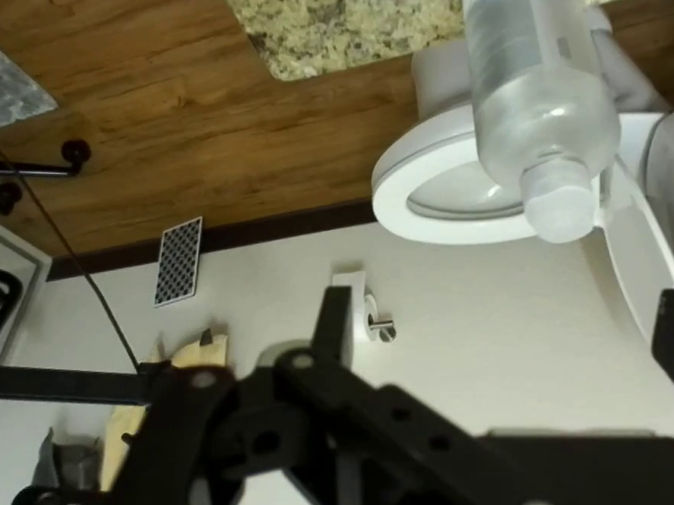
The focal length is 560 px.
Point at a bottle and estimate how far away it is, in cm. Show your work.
Location: (546, 121)
Edges: (473, 110), (610, 95)
Span in pixels = √((610 - 473)² + (110 - 95)²) = 138 px
Actual span ≈ 5.6 cm
Depth = focal length · actual span / span in pixels = 560 · 5.6 / 138 = 22.7 cm
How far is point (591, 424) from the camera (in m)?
1.247
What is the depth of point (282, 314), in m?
1.644
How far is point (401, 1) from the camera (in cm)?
31.4
